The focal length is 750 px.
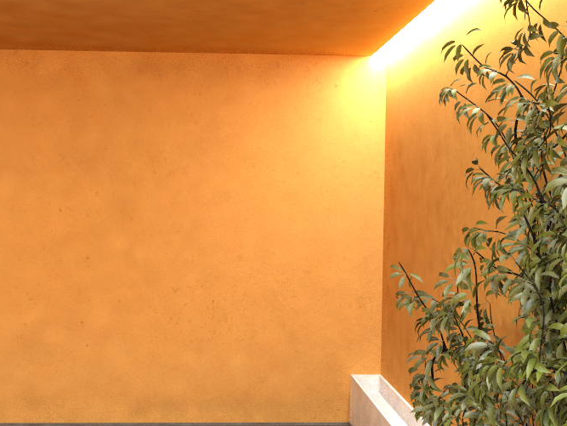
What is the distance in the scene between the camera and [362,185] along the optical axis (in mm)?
6197

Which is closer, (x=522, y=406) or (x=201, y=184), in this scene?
(x=522, y=406)

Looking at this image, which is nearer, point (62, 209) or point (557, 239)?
point (557, 239)

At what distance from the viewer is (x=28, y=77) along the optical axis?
592 centimetres

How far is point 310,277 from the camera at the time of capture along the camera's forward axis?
617cm

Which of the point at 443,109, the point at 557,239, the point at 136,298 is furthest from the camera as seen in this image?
the point at 136,298

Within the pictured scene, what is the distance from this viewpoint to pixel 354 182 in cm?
619

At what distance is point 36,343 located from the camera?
5.97 meters

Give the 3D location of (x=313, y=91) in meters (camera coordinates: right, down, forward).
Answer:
(0.24, -0.98, 6.14)

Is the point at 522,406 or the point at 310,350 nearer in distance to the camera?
the point at 522,406

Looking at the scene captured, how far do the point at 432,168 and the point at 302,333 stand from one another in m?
1.97

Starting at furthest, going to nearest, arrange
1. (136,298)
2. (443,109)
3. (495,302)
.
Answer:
(136,298), (443,109), (495,302)

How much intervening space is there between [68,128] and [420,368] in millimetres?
3263

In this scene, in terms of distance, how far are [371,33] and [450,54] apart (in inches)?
36.0

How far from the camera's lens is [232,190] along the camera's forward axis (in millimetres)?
6096

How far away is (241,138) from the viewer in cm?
609

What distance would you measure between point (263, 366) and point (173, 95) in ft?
7.61

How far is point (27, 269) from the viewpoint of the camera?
5.95 m

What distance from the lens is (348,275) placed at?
20.4ft

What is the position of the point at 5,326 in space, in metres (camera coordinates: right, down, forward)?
(-2.24, 0.92, 5.94)

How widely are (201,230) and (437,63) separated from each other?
2.32 meters

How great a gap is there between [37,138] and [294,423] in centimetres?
311

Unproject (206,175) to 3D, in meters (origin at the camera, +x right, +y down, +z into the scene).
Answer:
(-0.63, -0.30, 6.07)
